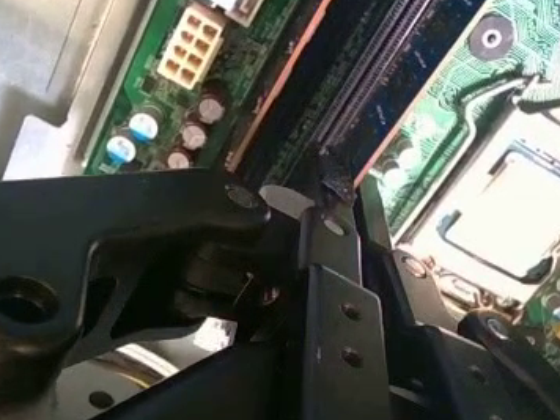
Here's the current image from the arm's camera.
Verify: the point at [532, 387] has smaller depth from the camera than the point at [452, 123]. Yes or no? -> Yes.
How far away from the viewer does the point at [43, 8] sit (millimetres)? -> Roughly 184 mm.
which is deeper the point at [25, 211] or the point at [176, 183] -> The point at [176, 183].
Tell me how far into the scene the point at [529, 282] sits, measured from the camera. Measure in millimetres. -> Roughly 193 mm.
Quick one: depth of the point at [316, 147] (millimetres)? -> Roughly 165 mm.
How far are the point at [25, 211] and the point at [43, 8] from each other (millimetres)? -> Roughly 121 mm.
